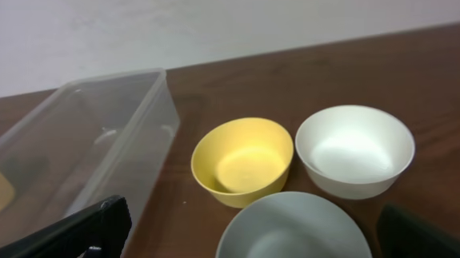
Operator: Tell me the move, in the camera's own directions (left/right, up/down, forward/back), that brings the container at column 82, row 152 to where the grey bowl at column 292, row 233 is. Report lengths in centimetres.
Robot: right: 30.9 centimetres, then down: 6.6 centimetres, then back: 15.2 centimetres
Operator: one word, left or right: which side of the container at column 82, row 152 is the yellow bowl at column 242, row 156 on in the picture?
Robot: right
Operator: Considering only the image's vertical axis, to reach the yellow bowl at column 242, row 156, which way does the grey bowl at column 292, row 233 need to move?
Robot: up
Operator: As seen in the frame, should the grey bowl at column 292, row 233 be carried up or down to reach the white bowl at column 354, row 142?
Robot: up
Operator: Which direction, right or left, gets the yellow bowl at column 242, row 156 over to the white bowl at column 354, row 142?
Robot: right
